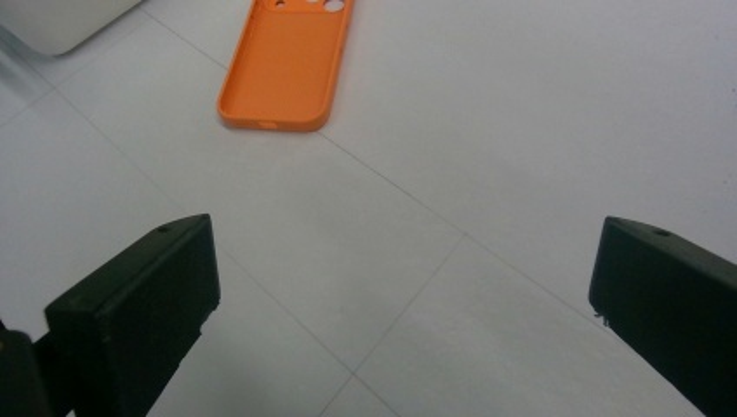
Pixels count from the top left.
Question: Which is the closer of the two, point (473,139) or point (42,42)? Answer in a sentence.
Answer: From the camera's viewpoint, the closer of point (473,139) and point (42,42) is point (473,139).

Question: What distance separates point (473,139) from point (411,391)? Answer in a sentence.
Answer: As the crow flies, point (473,139) to point (411,391) is 5.7 inches.

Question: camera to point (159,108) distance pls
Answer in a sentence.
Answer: Point (159,108) lies at roughly 10.4 inches from the camera.

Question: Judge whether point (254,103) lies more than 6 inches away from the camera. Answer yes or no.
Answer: yes

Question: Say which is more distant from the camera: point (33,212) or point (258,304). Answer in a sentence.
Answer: Depth comparison of point (33,212) and point (258,304): the farther is point (33,212).

